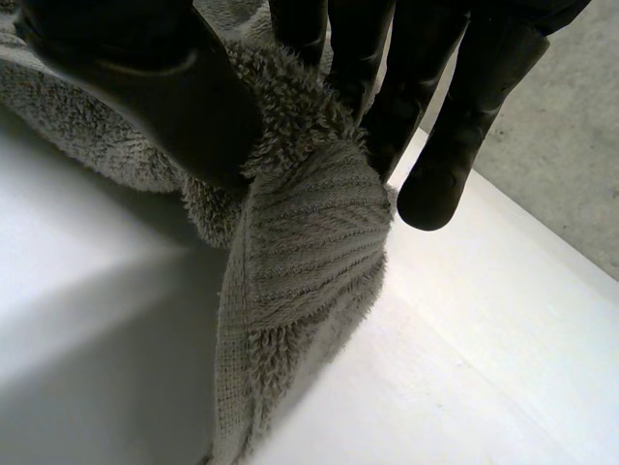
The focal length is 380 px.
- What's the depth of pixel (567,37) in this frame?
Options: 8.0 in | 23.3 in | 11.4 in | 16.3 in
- 23.3 in
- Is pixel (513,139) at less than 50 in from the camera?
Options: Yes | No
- Yes
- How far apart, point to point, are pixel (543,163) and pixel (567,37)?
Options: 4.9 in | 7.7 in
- 7.7 in
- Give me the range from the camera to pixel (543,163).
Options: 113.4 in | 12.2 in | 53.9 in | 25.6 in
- 25.6 in
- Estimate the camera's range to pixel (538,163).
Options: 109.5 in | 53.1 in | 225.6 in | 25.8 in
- 25.8 in
